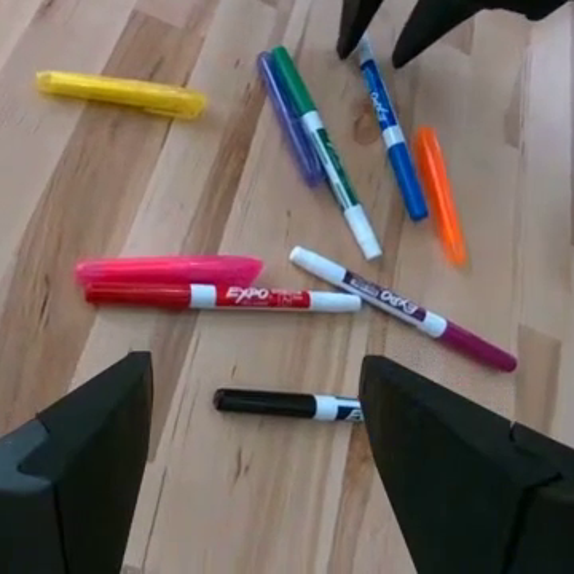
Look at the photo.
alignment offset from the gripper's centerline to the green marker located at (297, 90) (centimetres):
3.3 right and 6.3 up
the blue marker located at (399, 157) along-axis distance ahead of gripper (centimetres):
21.4
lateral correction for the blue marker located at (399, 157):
right
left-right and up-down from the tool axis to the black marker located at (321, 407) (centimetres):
3.6 right and 7.7 down
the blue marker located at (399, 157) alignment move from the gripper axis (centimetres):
9.4 right and 2.7 up
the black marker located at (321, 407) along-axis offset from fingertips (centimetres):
11.1
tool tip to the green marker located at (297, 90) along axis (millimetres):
217
